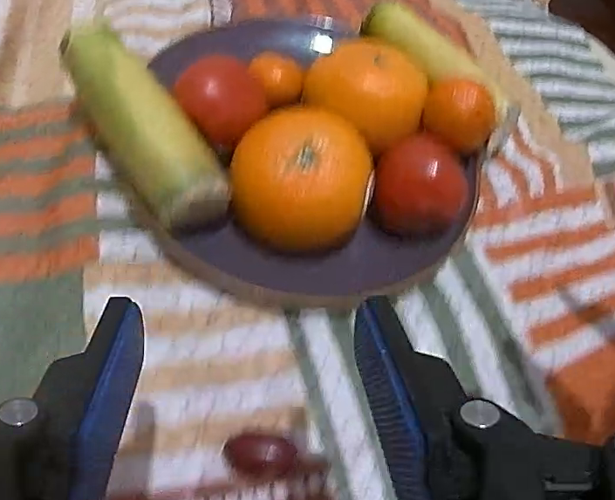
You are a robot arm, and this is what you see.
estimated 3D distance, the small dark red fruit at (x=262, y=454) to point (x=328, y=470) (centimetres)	3.0
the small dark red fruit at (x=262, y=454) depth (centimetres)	18.6
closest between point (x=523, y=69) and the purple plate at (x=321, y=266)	purple plate at (x=321, y=266)
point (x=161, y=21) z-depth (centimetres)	31.8
